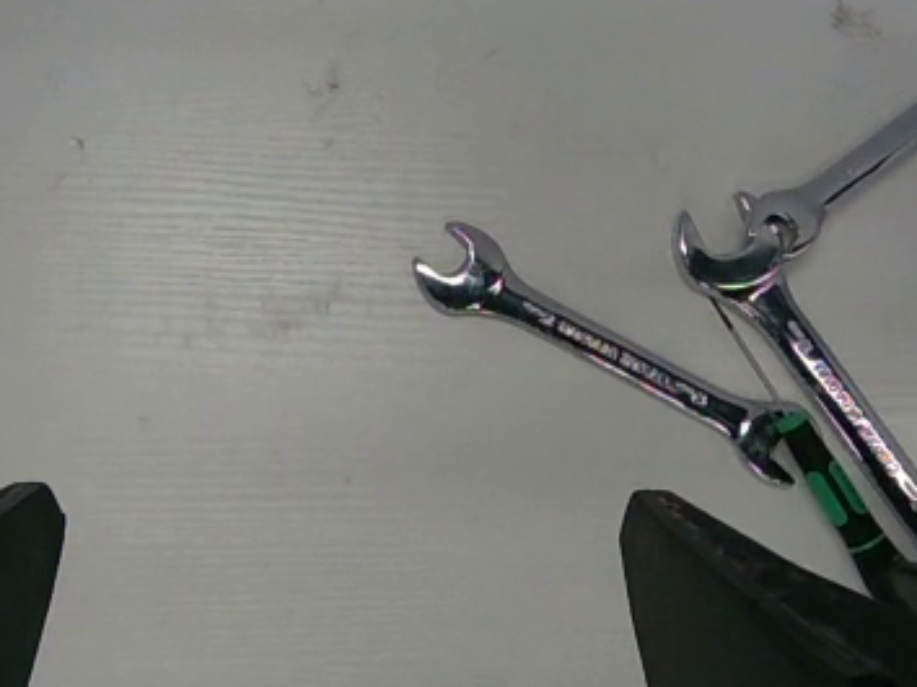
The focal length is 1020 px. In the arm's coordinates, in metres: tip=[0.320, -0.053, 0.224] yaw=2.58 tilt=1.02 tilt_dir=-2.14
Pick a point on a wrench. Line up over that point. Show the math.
Wrench: at (480, 286)
Going straight down, the gripper lands at: (354, 521)
Error right in the picture ≈ 0.045 m
Error up in the picture ≈ 0.083 m
Picture right, in the arm's axes = (cos(yaw), sin(yaw)) = (cos(2.58), sin(2.58)) = (-0.846, 0.533)
Picture up, in the arm's axes = (-sin(yaw), cos(yaw)) = (-0.533, -0.846)
Move = error right · picture right + error up · picture up = 0.045 · (-0.846, 0.533) + 0.083 · (-0.533, -0.846) = (-0.082, -0.046) m
Target = tip + move = (0.320, -0.053) + (-0.082, -0.046) = (0.238, -0.099) m
Distance to move = √((-0.082)² + (-0.046)²) = 0.094 m
Lined up before the move (within 0.02 m)? 0.094 ≥ 0.02, so no
